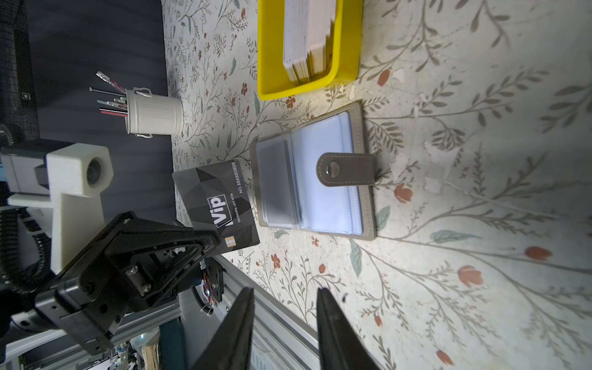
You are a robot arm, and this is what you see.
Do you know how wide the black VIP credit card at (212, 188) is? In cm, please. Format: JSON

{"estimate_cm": 5.3}

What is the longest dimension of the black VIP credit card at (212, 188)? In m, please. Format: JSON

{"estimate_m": 0.082}

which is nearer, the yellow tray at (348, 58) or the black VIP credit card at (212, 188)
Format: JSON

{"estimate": "yellow tray"}

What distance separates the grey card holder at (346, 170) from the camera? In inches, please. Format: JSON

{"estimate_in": 5.6}

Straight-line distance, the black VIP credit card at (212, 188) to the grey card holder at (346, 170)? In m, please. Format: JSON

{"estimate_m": 0.109}

